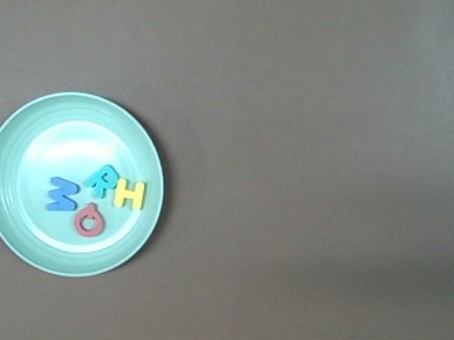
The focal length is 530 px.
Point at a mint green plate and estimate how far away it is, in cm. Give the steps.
Location: (39, 233)
Endpoints: (73, 92), (73, 276)
Apparent size = 276 − 92 = 184 px
True size ≈ 20.0 cm
Distance from the camera = focal length × true size ÷ apparent size = 530 × 20.0 ÷ 184 = 57.6 cm
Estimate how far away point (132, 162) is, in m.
0.585
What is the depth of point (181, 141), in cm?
58.3
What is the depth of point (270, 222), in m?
0.586
